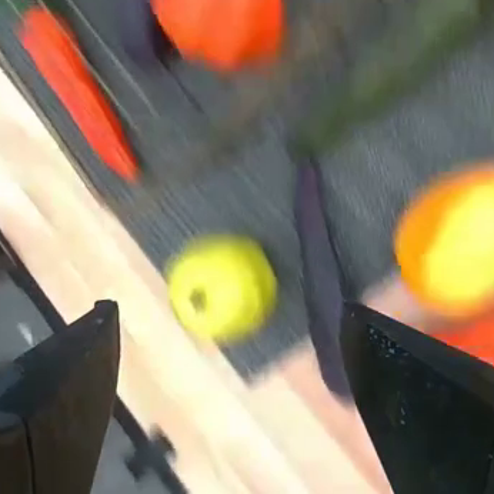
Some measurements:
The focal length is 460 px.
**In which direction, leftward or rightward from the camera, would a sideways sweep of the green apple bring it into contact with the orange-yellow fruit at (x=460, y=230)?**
rightward

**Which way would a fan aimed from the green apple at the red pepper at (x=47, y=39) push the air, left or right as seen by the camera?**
left

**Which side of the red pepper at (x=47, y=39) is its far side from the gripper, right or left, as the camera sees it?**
left

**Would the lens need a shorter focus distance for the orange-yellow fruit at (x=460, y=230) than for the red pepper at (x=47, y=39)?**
yes

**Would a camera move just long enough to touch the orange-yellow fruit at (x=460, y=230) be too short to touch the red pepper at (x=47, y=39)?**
yes

